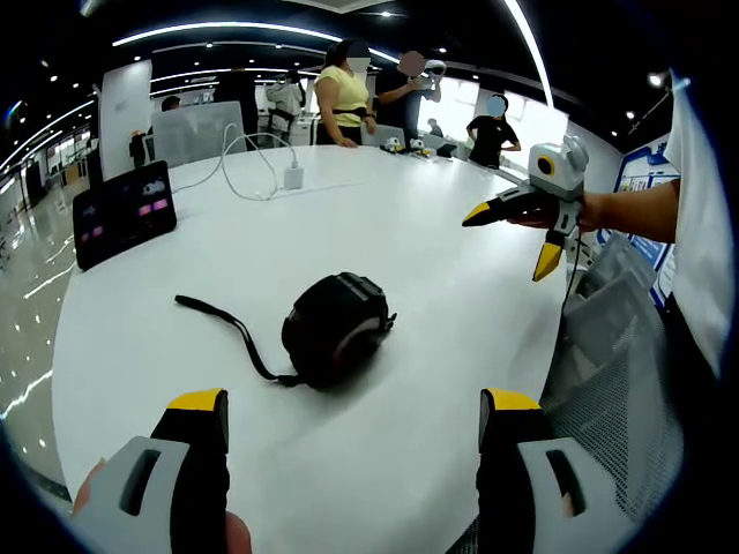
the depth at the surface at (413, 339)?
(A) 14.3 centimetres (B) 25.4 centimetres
B
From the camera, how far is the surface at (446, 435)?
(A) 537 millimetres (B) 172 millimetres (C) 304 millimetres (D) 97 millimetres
B
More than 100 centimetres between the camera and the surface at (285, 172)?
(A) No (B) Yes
A
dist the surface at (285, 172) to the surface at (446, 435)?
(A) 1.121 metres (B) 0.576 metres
B
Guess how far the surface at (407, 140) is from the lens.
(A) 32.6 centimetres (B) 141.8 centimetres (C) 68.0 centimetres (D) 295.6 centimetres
B
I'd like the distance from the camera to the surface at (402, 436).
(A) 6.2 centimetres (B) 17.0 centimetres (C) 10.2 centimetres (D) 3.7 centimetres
B
